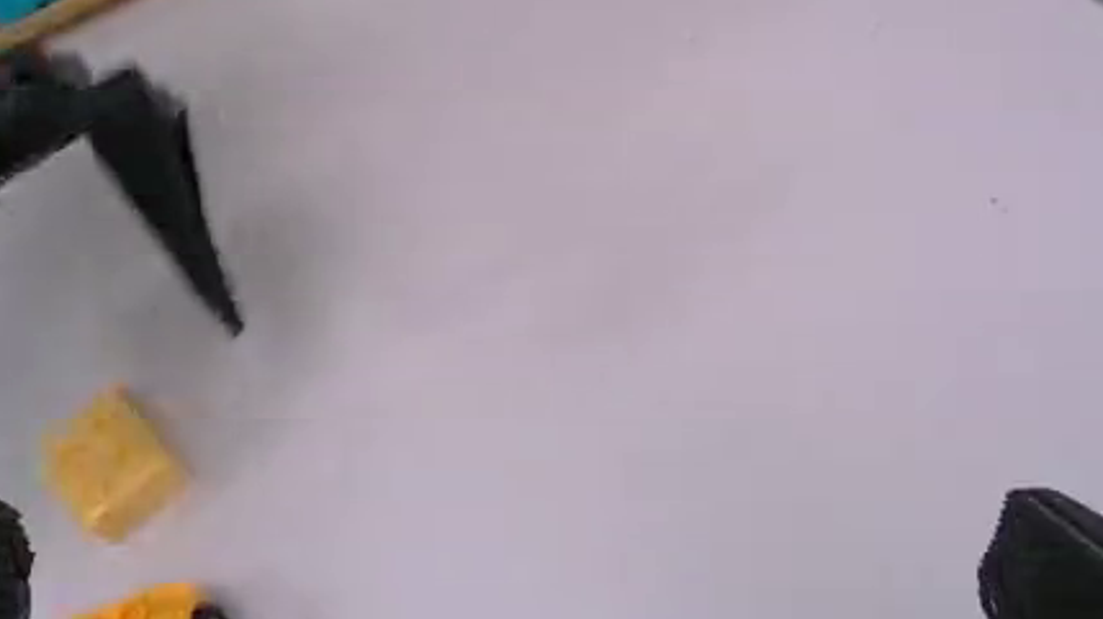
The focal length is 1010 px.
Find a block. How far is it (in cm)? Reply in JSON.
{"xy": [111, 468], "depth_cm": 32.5}
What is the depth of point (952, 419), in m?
0.301
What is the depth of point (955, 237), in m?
0.334
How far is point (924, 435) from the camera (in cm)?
30.0
